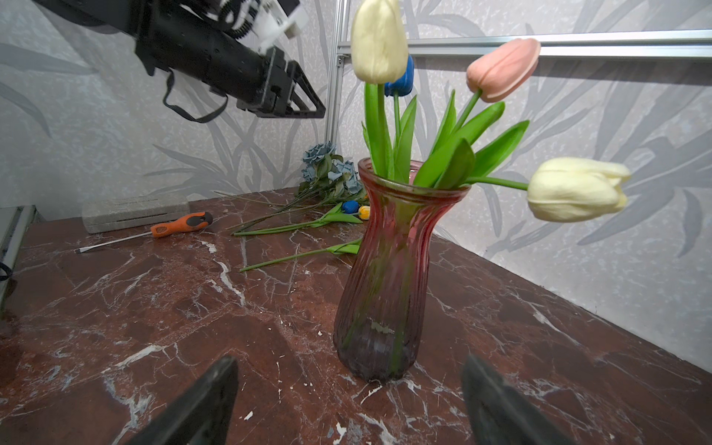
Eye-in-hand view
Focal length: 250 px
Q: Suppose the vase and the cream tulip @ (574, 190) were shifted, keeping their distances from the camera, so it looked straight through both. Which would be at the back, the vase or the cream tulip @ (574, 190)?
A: The vase.
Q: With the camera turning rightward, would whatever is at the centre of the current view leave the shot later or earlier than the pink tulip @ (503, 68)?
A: Earlier.
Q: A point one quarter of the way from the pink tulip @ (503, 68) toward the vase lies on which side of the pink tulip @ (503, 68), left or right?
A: Left.
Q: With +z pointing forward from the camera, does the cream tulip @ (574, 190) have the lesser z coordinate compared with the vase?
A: Yes.
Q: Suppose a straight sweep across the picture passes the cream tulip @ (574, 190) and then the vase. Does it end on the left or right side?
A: Left.
